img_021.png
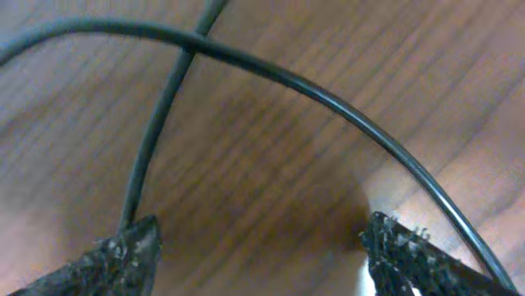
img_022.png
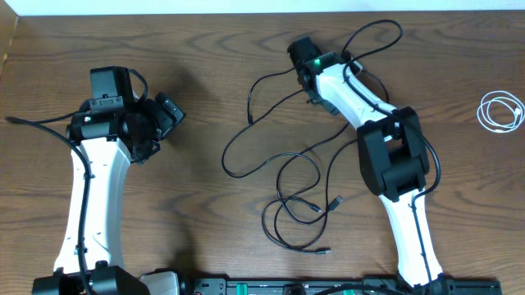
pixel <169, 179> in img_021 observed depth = 0.100 metres.
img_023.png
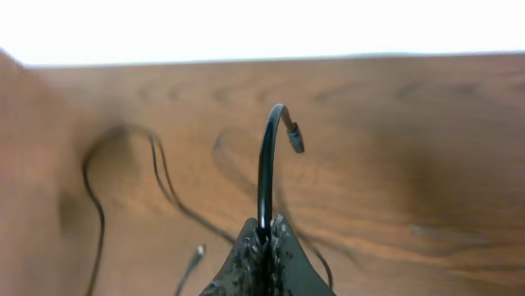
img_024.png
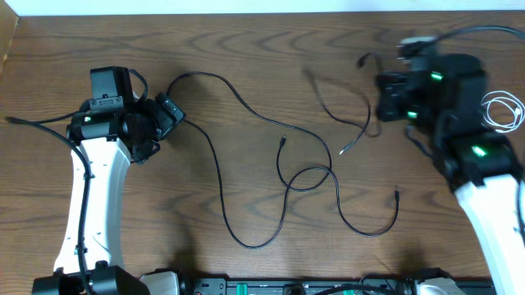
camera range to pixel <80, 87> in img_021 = 0.101 metres.
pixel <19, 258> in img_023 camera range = 0.462 metres.
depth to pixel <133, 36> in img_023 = 0.597 metres.
